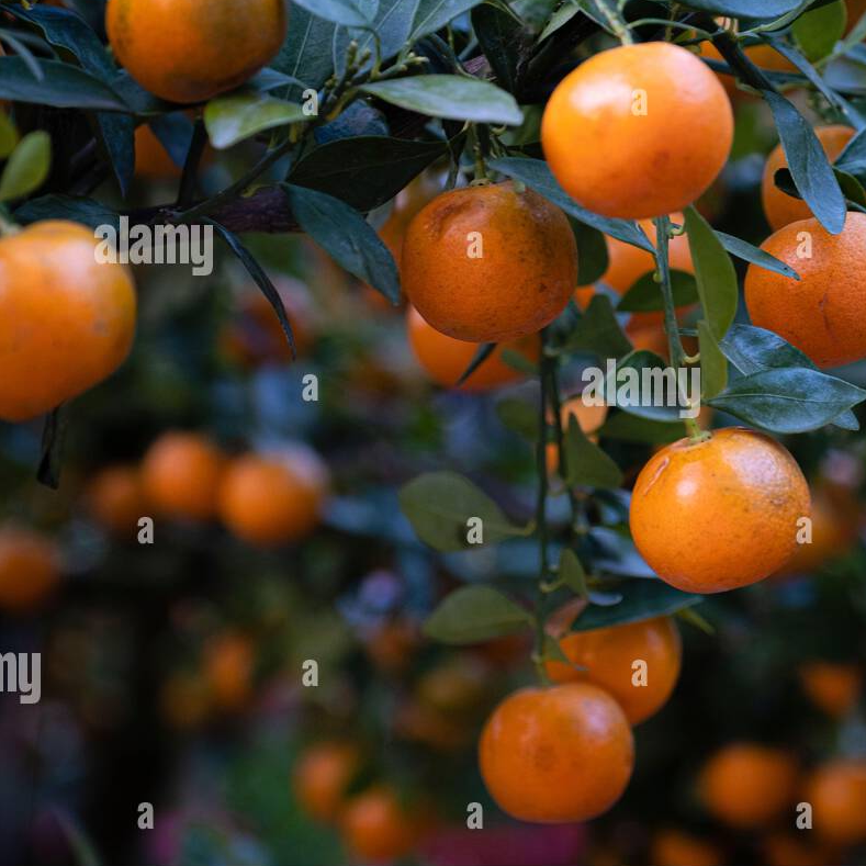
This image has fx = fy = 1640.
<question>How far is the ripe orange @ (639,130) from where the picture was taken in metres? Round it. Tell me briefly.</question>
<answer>The distance between the lens and the ripe orange @ (639,130) is 0.37 m.</answer>
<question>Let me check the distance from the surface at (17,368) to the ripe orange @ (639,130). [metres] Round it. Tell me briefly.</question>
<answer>The real-world distance between the surface at (17,368) and the ripe orange @ (639,130) is approximately 0.15 m.</answer>
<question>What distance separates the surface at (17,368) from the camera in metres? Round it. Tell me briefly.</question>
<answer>Relative to the camera, the surface at (17,368) sits at a depth of 0.36 m.</answer>
